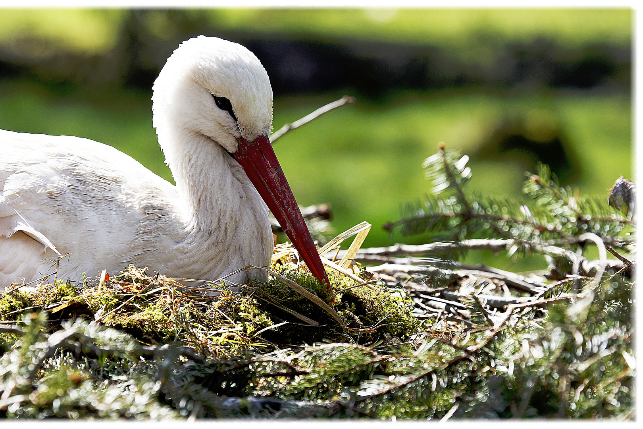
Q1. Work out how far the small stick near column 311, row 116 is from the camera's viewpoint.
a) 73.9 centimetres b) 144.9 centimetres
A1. a)

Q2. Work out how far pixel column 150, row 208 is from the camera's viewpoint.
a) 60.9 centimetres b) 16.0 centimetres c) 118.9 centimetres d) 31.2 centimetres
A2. a)

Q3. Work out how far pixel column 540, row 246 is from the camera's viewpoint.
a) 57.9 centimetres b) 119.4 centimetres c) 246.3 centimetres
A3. a)

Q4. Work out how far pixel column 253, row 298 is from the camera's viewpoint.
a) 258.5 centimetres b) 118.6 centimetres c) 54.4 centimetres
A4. c)

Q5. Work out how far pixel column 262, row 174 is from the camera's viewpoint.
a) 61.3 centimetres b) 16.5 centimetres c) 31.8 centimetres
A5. a)

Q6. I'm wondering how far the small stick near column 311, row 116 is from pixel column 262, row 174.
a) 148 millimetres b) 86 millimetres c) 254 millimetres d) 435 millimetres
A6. a)

